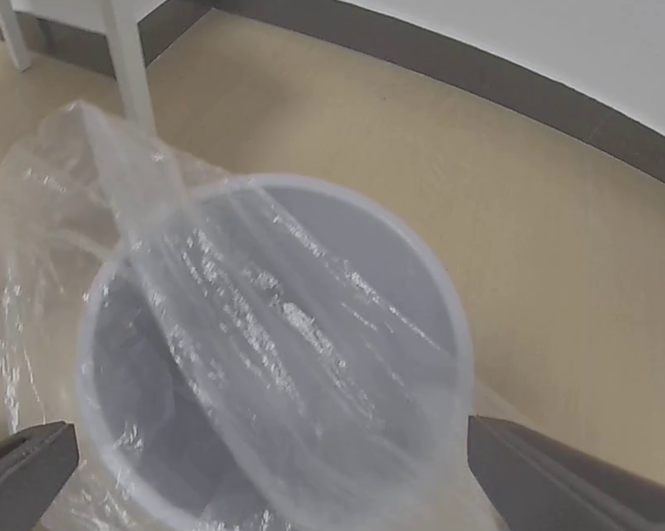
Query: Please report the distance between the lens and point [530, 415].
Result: 0.496 meters
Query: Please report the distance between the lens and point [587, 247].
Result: 0.637 meters
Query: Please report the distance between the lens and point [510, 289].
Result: 0.572 meters
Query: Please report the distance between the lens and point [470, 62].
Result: 0.703 meters
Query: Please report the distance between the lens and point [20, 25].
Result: 0.564 meters
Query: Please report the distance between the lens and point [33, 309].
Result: 0.423 meters
